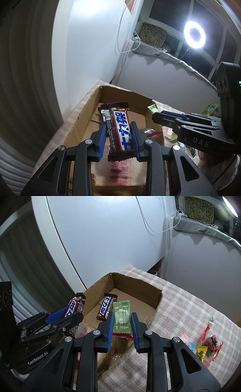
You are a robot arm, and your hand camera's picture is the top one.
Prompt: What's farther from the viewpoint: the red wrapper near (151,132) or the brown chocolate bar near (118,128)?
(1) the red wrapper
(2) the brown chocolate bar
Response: 1

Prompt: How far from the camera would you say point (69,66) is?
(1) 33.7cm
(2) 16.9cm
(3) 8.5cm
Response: 2

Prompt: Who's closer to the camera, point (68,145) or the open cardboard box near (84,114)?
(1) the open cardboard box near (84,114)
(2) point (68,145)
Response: 2

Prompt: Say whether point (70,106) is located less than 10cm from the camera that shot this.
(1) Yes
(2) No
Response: 2

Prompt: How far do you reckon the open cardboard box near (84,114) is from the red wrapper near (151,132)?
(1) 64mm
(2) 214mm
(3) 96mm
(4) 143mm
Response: 4

